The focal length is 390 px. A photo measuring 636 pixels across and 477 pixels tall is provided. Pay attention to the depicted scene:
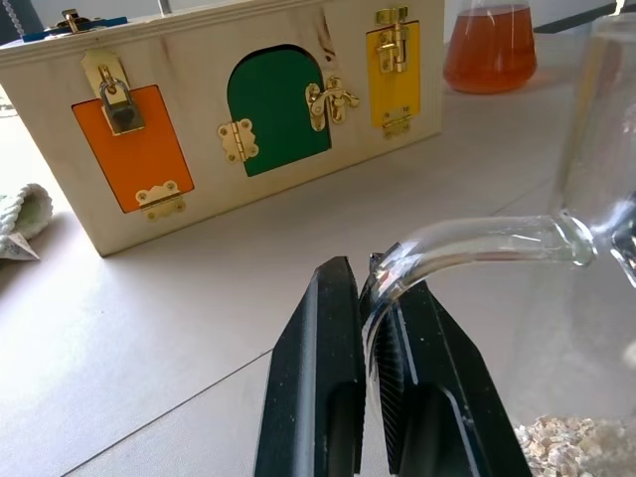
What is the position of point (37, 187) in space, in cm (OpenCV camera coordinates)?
(-22.3, -4.3, 30.7)

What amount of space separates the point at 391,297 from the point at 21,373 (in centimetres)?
20.1

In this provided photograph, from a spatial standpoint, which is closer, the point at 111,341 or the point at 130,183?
the point at 111,341

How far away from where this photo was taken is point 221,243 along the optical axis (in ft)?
0.827

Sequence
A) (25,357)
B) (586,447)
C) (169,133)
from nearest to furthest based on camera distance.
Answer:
1. (586,447)
2. (25,357)
3. (169,133)

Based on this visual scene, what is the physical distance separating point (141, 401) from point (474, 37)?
0.432 meters

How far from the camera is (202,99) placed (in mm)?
237

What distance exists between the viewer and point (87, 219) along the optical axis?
245 mm

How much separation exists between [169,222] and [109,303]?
6.9 cm

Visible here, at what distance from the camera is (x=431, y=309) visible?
7.2cm

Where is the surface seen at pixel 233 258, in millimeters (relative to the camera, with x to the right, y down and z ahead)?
(-52, 11, 237)

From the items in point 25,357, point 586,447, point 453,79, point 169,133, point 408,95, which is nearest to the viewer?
point 586,447

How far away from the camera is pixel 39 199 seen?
1.008ft

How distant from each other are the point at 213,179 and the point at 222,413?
0.530 feet

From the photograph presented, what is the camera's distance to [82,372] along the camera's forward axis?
0.183 meters

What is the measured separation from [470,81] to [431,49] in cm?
14.0

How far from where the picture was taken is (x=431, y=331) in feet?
0.222

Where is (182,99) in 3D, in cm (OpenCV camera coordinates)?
(-8.1, -8.5, 23.2)

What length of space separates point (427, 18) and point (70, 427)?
0.326 meters

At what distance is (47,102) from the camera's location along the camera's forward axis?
20.5 centimetres

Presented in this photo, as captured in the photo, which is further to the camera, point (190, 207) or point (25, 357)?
point (190, 207)

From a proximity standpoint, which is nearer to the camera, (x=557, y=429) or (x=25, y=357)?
(x=557, y=429)

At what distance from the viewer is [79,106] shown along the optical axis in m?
0.211
